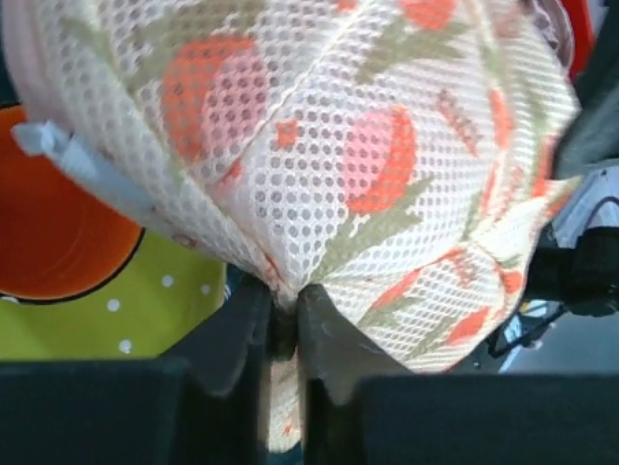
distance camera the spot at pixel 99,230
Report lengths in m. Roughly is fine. The spot at pixel 99,230 sits about 0.29m away.
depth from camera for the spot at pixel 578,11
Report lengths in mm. The spot at pixel 578,11 sits about 622mm away.
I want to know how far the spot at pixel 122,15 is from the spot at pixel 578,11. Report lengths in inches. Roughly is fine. Somewhere around 26in.
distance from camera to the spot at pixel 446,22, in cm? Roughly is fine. I'd say 15cm.
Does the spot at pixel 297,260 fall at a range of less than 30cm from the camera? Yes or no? Yes
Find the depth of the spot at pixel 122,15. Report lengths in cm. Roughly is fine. I'd say 11cm.
